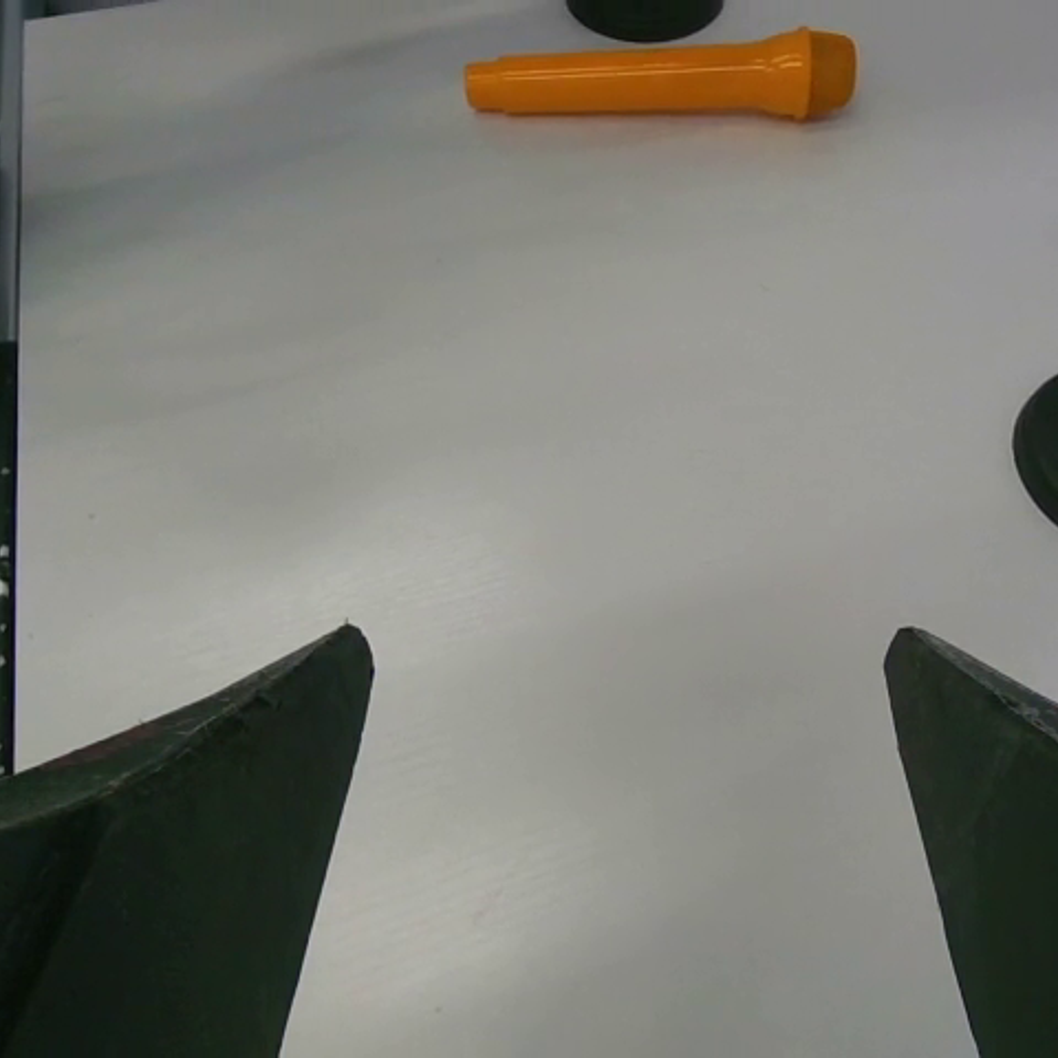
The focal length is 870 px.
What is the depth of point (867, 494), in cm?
40.9
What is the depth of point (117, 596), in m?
0.38
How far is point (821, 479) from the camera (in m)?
0.41
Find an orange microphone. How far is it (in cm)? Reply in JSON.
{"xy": [796, 76], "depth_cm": 50.0}
